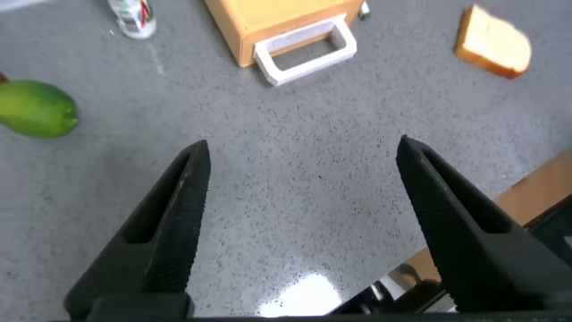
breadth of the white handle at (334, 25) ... 6 centimeters
